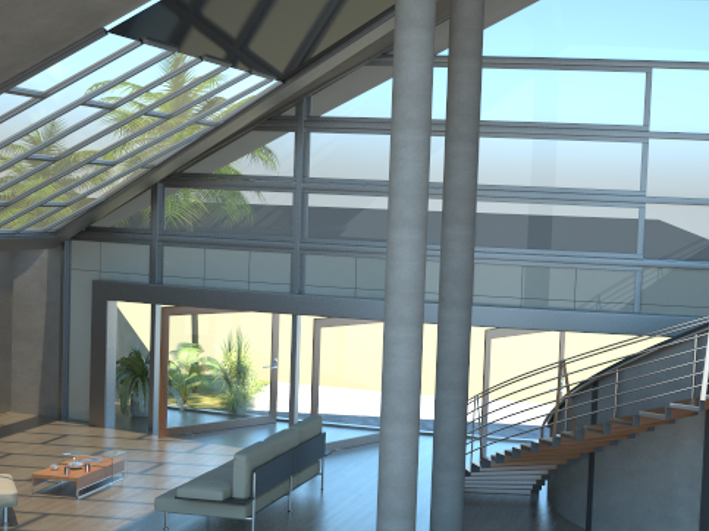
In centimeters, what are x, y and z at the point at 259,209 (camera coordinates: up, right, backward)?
(83, -140, -1953)

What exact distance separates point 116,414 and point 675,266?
9.59 m

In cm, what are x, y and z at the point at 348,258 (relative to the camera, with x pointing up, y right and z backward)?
(9, -8, -1902)

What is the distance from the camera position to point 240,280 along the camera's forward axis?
64.6 ft

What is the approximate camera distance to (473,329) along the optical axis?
37796 mm

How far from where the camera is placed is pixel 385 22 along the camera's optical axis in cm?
1679

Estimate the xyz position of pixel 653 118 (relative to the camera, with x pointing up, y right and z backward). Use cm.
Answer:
(204, 413, -1772)

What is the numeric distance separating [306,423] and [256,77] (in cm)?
446

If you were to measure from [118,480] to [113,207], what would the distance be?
197 inches

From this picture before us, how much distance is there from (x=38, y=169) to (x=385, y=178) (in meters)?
4.86

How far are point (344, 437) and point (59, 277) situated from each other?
541 cm

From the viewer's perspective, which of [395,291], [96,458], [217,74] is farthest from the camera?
[96,458]

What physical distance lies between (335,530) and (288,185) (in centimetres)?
627

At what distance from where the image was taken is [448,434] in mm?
14510

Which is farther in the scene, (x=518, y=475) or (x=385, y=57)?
(x=385, y=57)

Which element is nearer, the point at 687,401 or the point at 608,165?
the point at 687,401

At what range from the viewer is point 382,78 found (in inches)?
737

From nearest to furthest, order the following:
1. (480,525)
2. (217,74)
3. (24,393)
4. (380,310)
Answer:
(480,525) < (217,74) < (380,310) < (24,393)

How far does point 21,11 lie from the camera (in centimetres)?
1166

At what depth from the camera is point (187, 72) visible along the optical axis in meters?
15.4

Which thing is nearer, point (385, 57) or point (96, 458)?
point (96, 458)

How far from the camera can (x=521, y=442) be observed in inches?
742

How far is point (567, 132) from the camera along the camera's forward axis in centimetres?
1795
